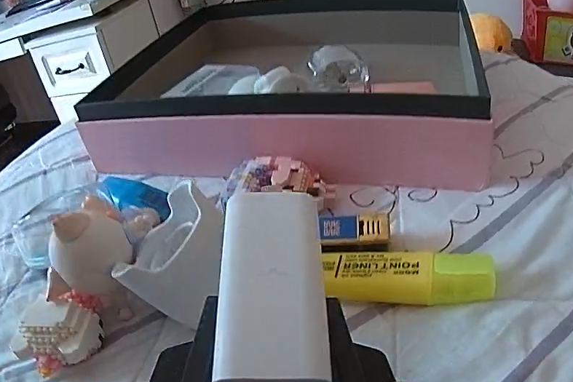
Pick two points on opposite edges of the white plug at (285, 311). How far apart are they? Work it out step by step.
Physical size ≈ 2.3 cm
Endpoints: (218, 311), (326, 311)
Size in the image = 326 − 218 = 108 px
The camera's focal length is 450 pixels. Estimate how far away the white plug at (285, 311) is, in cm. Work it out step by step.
Distance = focal length × physical size ÷ size in the image = 450 × 2.3 ÷ 108 = 9.6 cm
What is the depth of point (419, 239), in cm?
22.1
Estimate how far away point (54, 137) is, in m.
0.40
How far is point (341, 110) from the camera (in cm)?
24.3
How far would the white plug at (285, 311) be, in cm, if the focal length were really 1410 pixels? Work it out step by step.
Distance = focal length × physical size ÷ size in the image = 1410 × 2.3 ÷ 108 = 30.0 cm
